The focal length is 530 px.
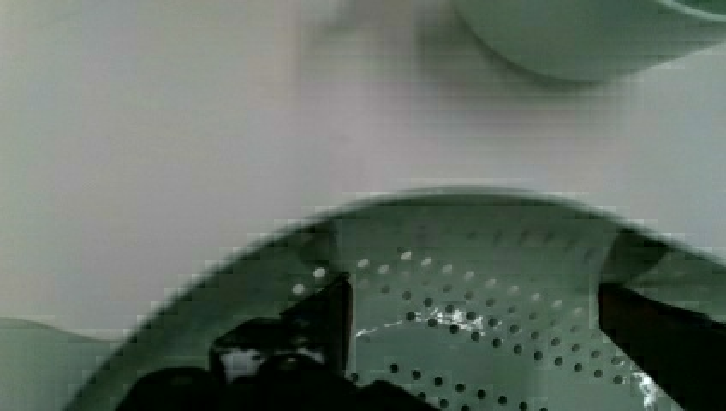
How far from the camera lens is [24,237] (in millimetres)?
187

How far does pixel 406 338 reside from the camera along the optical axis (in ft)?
0.606

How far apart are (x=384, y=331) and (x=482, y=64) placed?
0.351 ft

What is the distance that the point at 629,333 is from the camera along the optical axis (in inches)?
5.99

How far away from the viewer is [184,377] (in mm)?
96

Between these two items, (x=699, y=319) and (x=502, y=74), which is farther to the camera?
(x=502, y=74)

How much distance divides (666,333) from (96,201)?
183 millimetres

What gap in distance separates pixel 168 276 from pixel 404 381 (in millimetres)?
91

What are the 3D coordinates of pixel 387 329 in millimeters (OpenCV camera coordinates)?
(6, 46, 185)

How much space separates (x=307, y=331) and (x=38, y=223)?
0.126 m

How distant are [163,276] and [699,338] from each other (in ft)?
0.535

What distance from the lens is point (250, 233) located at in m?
0.189

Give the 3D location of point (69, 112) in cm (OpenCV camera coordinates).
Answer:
(-10.7, -3.1, 18.8)

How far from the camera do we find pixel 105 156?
18.8cm

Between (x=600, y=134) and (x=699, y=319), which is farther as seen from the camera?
(x=600, y=134)

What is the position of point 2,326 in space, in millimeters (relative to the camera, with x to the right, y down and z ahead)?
(-131, 45, 187)

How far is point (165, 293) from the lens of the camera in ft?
0.617

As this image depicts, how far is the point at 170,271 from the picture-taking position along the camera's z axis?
18.8 centimetres

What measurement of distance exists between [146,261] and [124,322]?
0.023 m

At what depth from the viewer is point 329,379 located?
0.098 meters
